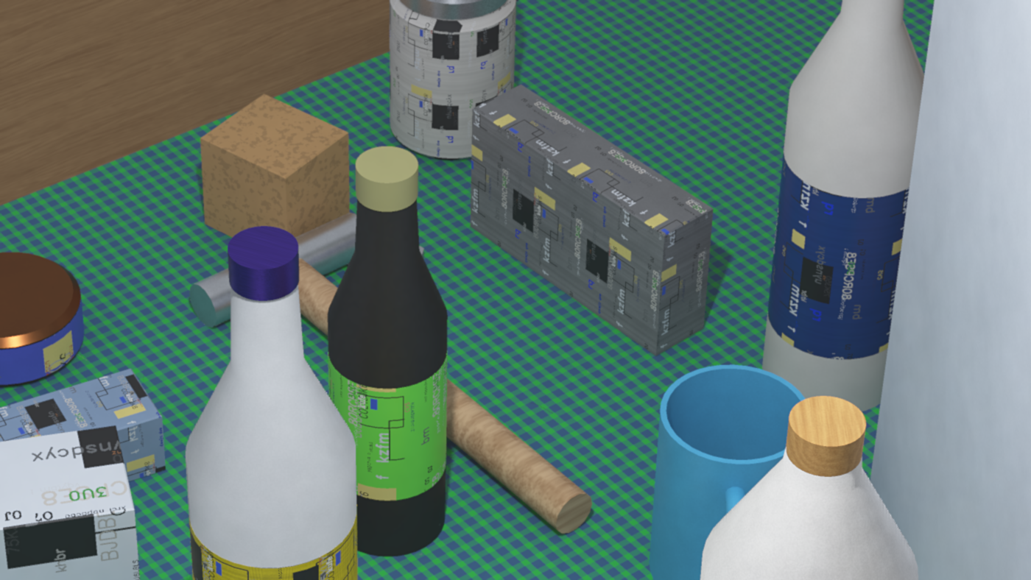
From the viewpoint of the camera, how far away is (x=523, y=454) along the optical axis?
1.55 m

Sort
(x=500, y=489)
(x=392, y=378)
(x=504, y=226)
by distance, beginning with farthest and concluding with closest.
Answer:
(x=504, y=226)
(x=500, y=489)
(x=392, y=378)

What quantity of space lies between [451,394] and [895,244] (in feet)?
0.83

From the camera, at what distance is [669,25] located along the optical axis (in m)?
1.93

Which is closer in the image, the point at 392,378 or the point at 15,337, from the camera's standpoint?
the point at 392,378

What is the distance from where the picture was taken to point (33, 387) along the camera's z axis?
1.63 meters

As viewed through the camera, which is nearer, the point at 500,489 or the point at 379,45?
the point at 500,489

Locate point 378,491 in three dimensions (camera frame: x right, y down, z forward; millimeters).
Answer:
(-70, 103, 1499)

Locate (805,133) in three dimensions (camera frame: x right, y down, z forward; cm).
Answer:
(15.1, -8.1, 152.5)

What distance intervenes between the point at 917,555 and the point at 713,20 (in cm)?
60.5

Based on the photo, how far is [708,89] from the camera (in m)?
1.87

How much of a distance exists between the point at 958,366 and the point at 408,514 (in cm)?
33.0

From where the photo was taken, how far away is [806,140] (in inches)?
60.10

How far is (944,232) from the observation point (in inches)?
52.44

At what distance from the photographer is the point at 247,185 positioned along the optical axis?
1702 millimetres

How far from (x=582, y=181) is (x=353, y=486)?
1.240ft

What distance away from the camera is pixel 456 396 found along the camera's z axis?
1.59 metres
